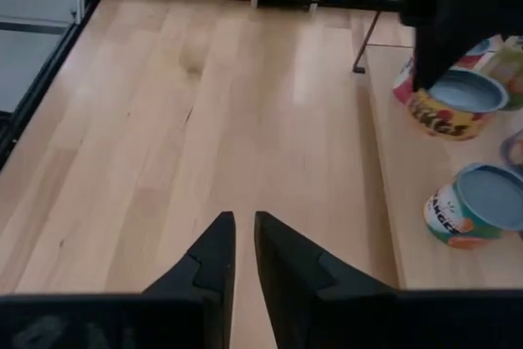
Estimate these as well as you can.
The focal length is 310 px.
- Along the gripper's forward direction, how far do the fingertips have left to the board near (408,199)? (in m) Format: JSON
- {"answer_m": 0.203}
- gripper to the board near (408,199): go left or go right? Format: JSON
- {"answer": "right"}
